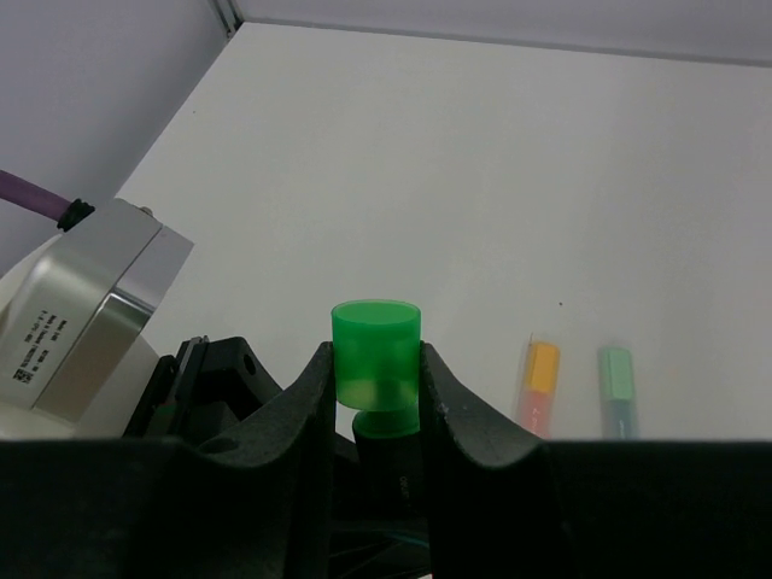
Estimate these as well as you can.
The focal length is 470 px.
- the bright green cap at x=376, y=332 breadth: 2.5 cm
